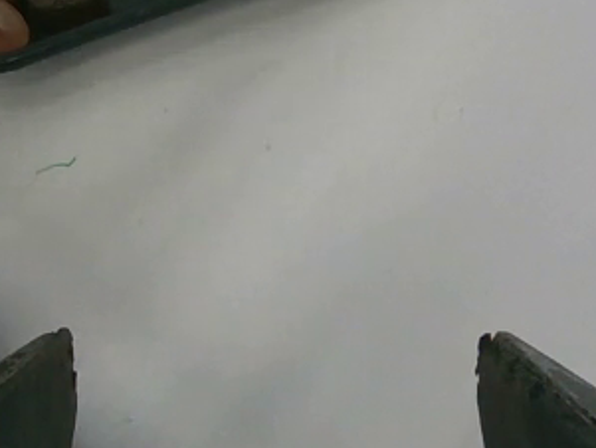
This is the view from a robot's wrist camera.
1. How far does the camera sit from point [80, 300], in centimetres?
31.9 centimetres
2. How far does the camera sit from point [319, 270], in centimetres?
32.7 centimetres
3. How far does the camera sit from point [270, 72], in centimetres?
35.9 centimetres
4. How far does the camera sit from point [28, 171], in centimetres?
33.9 centimetres
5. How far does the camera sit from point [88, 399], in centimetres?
30.5 centimetres
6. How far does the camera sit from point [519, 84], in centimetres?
36.1 centimetres
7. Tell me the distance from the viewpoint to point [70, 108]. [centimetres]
35.0 centimetres
